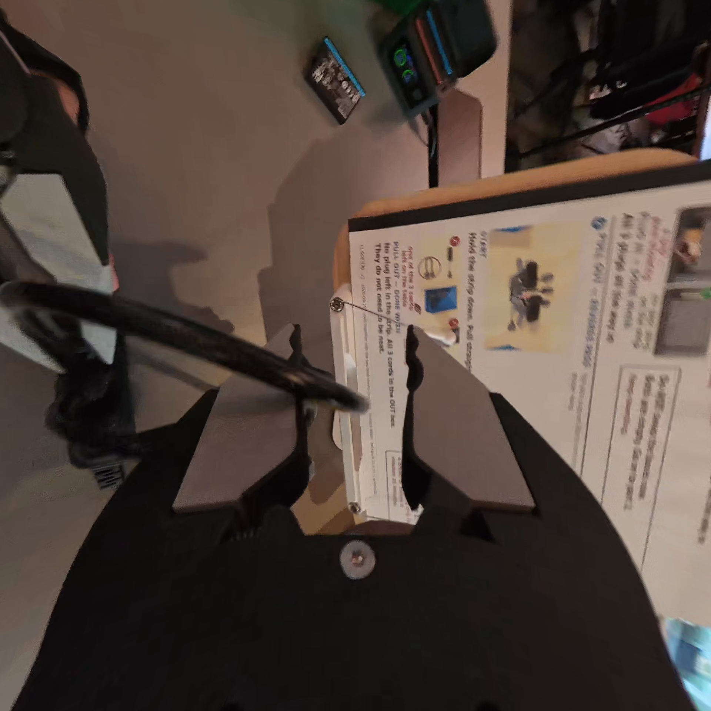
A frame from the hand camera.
How far away does the surface at (632, 86) sit from the point where this was shot?
Roughly 1.542 meters
How far away does the surface at (430, 155) sit from the point where this was shot?
Roughly 0.390 meters
How far away does the surface at (659, 591) sit from the point where this was shot?
Roughly 0.208 meters
How far away does the surface at (149, 620) sit from the point where this was shot?
Roughly 0.043 meters
How far away does the surface at (351, 490) sit from the point where this was shot?
Roughly 0.272 meters
How far away does the surface at (31, 507) sit from the point where this was shot?
Roughly 0.219 meters
Could you estimate how far the surface at (693, 280) is from the camera?
Roughly 0.164 meters
Find the distance between the surface at (693, 280) and the surface at (430, 155).
Roughly 0.328 meters
